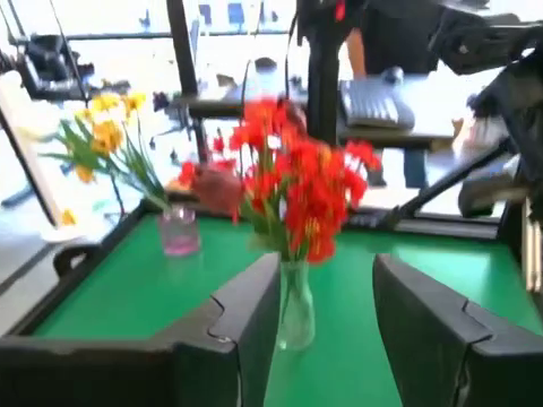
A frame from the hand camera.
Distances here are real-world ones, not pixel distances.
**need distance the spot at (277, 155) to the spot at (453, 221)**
Around 20.3 inches, point to point.

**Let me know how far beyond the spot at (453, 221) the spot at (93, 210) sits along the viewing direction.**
Around 68.8 inches, I think.

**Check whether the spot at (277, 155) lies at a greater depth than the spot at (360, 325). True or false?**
False

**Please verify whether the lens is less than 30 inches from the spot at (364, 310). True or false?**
True

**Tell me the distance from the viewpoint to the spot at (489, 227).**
The camera is 25.6 inches from the spot at (489, 227).

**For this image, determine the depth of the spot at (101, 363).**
1.4 inches from the camera.

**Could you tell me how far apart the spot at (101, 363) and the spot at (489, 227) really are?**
Just about 29.3 inches.

